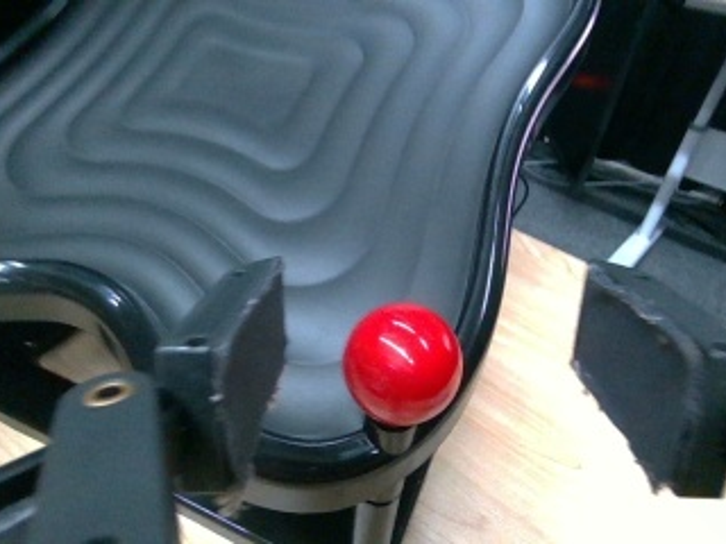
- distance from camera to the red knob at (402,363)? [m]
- About 0.11 m from the camera.
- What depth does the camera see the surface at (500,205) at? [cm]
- It's roughly 16 cm from the lens.
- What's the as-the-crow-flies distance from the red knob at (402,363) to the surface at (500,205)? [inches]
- approx 3 in
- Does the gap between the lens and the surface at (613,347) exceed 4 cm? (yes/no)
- yes
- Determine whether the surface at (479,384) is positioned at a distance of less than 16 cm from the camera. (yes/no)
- no
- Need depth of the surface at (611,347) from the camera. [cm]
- The surface at (611,347) sits about 9 cm away.
